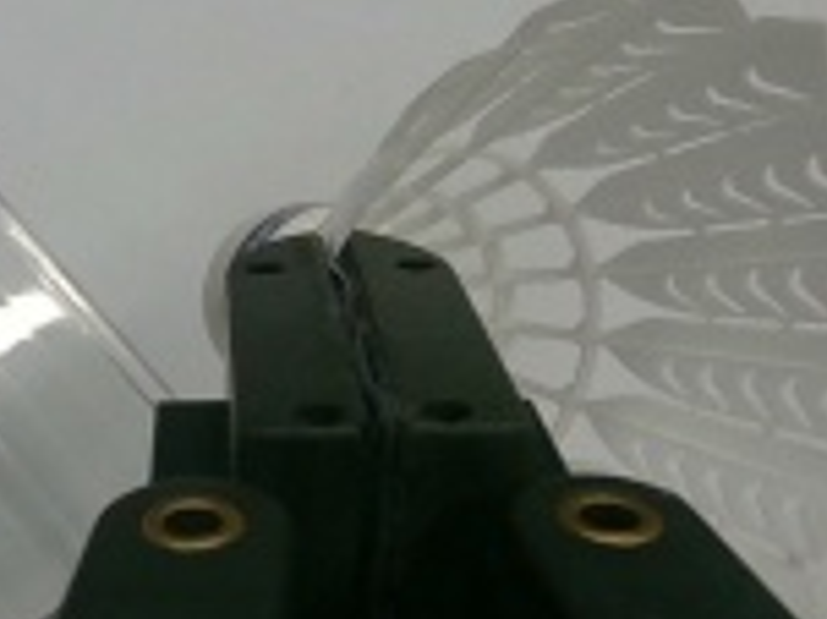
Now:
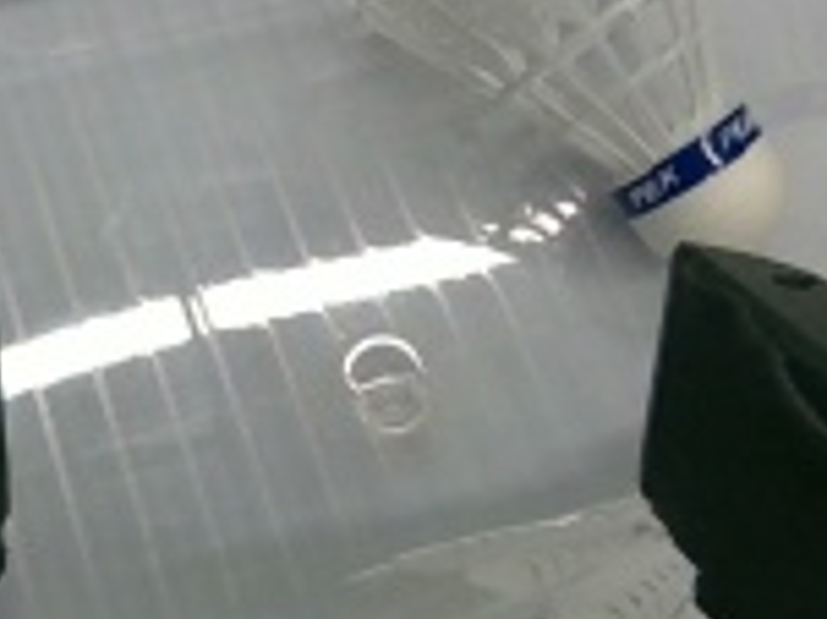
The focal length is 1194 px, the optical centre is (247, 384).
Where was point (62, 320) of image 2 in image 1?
out of view
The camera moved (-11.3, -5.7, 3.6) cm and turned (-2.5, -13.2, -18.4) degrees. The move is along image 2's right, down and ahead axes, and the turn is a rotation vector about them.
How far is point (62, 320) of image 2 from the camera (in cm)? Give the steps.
In image 1: out of view, so can't triangulate
Depth by eye ≈ 20.7 cm
